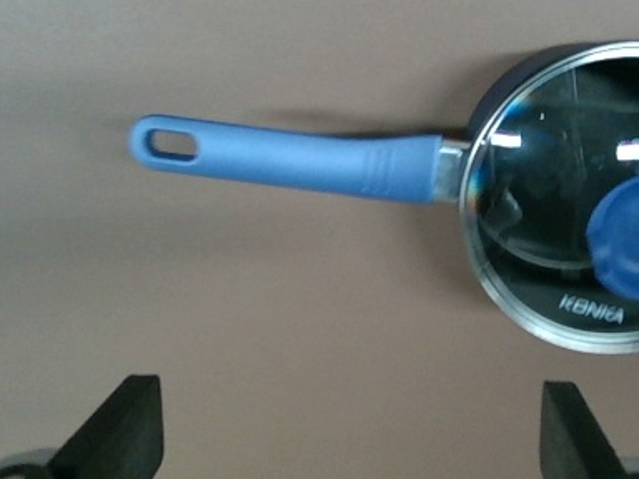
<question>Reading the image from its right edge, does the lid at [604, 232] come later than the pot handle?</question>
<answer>no</answer>
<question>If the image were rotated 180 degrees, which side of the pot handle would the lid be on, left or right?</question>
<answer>left</answer>
